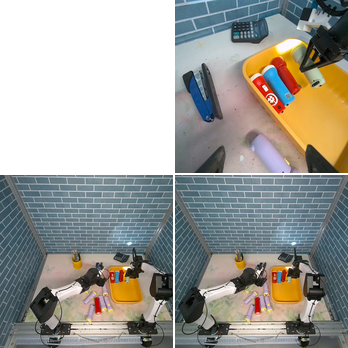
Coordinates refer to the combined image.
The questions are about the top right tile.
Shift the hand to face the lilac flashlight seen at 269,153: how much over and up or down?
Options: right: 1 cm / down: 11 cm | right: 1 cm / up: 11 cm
right: 1 cm / down: 11 cm
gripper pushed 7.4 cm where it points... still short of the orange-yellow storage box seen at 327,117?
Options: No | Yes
Yes
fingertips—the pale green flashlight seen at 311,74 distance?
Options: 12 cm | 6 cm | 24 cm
24 cm
